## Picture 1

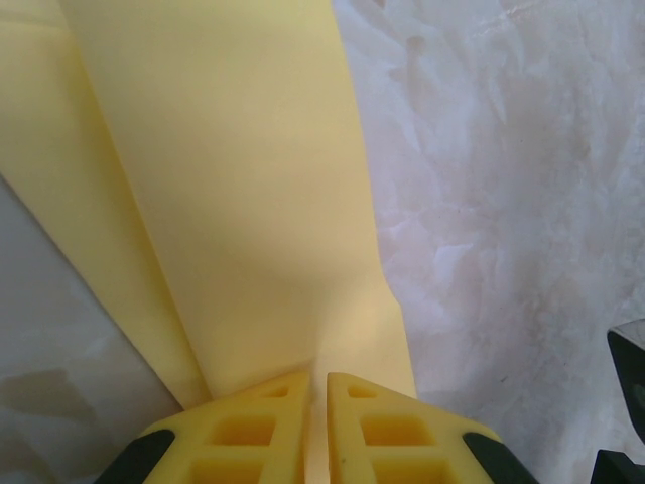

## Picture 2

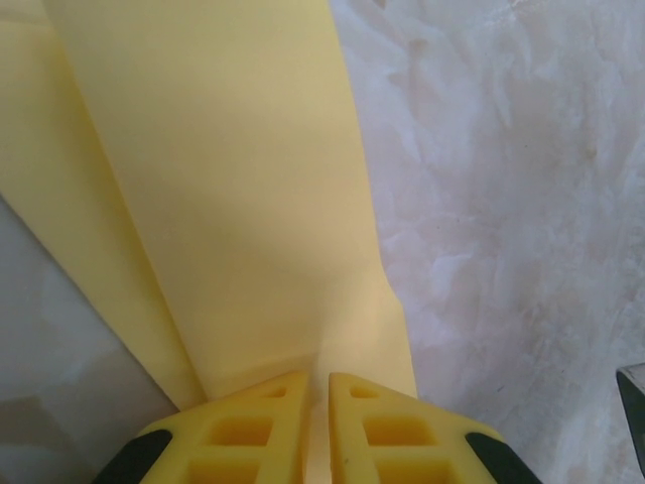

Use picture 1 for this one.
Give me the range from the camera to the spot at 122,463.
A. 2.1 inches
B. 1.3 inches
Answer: A
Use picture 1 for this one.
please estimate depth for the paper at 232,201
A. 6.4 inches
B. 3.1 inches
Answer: B
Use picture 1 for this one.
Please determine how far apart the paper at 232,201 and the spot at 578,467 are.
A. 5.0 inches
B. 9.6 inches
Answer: B
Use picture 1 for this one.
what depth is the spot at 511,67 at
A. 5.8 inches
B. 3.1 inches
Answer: A
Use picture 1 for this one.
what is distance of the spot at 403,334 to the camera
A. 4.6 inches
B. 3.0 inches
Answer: A
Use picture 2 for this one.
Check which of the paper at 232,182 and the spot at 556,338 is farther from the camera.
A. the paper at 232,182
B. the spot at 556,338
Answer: B
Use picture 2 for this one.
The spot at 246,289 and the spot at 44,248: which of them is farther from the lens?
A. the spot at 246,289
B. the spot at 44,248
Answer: A
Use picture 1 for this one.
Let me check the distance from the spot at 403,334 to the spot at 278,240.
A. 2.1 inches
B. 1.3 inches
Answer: A
